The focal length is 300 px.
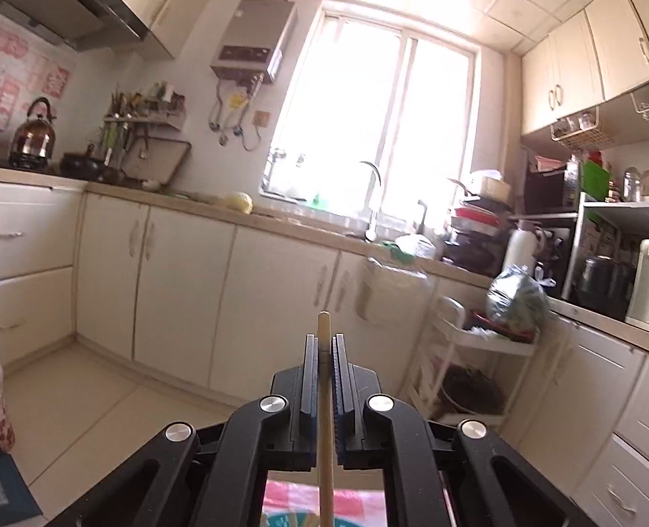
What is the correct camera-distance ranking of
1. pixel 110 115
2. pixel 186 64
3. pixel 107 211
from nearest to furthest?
pixel 107 211
pixel 110 115
pixel 186 64

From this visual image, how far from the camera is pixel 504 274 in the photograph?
872mm

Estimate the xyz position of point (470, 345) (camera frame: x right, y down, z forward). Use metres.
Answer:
(0.434, 0.242, 0.805)

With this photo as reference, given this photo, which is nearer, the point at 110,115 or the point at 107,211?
the point at 107,211

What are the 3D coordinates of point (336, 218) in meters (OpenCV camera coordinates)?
(0.066, -0.239, 1.614)

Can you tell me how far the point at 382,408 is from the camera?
3.09 inches

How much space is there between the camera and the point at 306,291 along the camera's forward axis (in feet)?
3.46

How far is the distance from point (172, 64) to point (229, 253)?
55.57 inches

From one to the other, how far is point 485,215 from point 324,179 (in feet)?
2.83

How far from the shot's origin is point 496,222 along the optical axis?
4.065 ft

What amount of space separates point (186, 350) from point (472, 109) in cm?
205.2

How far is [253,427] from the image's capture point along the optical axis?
0.07 meters

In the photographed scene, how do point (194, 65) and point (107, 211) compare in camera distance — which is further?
point (194, 65)

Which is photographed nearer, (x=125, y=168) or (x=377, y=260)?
(x=377, y=260)

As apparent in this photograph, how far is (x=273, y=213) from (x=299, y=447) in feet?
4.92

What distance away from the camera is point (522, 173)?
45.48 inches

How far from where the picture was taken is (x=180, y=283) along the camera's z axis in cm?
104.9

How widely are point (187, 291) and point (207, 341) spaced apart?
0.671ft

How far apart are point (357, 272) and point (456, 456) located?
3.244 ft

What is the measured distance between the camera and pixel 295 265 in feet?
3.44

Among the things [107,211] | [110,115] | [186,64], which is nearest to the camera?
[107,211]

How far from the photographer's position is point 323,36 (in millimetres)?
1575

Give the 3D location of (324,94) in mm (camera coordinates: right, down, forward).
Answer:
(6, -991, 1590)
